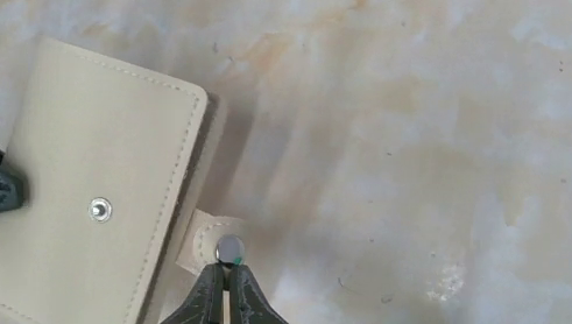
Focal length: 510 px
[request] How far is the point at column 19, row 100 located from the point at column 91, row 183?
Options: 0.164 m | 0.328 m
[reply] 0.164 m
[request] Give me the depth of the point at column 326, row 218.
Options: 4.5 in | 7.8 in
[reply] 7.8 in
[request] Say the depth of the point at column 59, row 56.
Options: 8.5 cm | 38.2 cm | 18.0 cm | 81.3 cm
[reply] 18.0 cm
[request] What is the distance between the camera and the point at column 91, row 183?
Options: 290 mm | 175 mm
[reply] 175 mm
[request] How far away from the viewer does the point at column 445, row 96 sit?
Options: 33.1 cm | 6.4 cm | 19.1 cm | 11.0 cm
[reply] 19.1 cm
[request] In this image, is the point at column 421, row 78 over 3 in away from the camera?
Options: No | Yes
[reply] Yes
